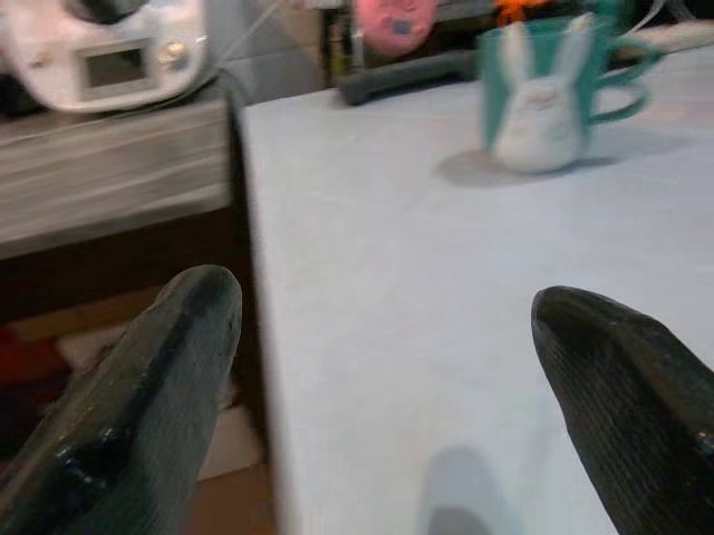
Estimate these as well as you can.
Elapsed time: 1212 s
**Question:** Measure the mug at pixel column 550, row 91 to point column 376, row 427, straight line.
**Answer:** 0.233 m

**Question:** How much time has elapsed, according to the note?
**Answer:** The elapsed time is 1212 s.

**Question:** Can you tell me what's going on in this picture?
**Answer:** Two dark gripper fingers reach over a white table with a teal mug that has a white rabbit on it, while a white device with a small dark screen sits on a surface to the left.

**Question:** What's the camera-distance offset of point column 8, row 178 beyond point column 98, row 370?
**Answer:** 0.418 m

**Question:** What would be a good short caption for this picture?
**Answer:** Gripper over a white tabletop

